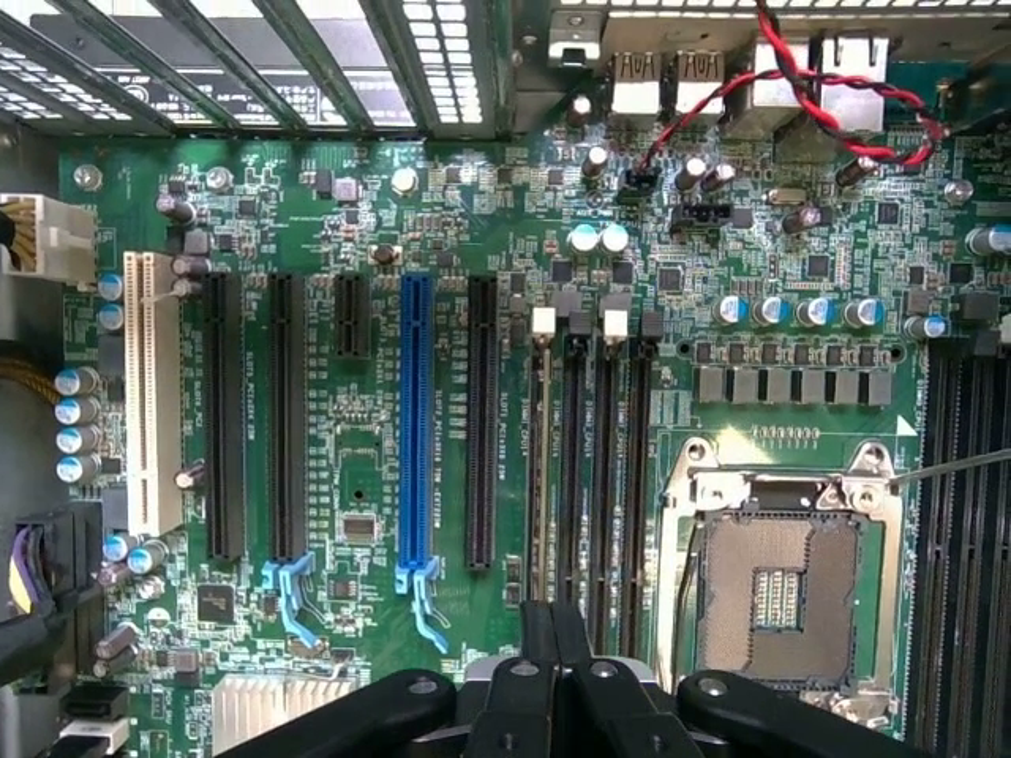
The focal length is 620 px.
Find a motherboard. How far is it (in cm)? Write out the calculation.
Pixel: (422, 387)
Opposite edges: (67, 450), (923, 423)
Apparent size = √((923 − 67)² + (450 − 423)²) = 856 px
True size ≈ 27.0 cm
Distance from the camera = focal length × true size / apparent size = 620 × 27.0 / 856 = 19.6 cm
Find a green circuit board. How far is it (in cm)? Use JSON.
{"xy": [493, 209], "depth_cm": 19.5}
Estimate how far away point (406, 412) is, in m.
0.19
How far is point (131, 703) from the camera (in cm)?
20.7
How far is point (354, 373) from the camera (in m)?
0.20
